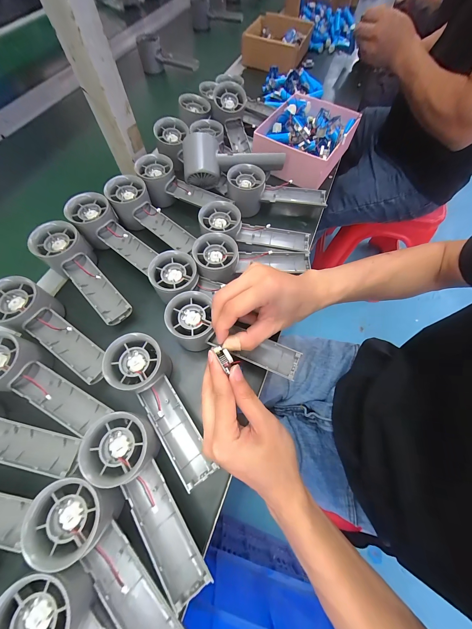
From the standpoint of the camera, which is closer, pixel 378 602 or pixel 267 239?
pixel 378 602

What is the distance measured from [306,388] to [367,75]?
875 millimetres

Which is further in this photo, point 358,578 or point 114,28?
point 114,28

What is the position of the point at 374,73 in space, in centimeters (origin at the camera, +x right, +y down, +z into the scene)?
(39.1, -67.8, 65.0)

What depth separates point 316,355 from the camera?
1.383ft

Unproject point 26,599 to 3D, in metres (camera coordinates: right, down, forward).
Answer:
(-0.152, 0.208, 0.168)

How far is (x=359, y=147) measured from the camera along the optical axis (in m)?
0.754

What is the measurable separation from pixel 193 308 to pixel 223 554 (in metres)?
0.603

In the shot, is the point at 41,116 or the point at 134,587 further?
the point at 41,116

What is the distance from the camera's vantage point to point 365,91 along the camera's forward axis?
2.305 feet

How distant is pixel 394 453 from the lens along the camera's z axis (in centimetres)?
29.3

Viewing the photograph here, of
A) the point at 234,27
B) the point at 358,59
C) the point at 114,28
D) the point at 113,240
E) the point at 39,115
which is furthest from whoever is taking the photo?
the point at 114,28

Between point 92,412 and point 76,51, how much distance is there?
404 mm

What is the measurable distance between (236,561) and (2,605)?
1.726 ft

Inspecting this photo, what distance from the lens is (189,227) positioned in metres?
0.377

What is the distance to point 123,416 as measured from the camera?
8.50 inches

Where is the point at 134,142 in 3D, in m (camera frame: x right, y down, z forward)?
(-0.156, -0.264, 0.353)

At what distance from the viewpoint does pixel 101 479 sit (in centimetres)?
19.6

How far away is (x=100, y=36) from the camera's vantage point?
265 millimetres

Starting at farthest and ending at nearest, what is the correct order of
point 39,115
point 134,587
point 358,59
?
point 358,59 > point 39,115 > point 134,587

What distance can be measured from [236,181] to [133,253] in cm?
19.0

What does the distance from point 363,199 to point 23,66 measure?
0.977 meters

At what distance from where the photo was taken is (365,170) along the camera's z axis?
0.697 m
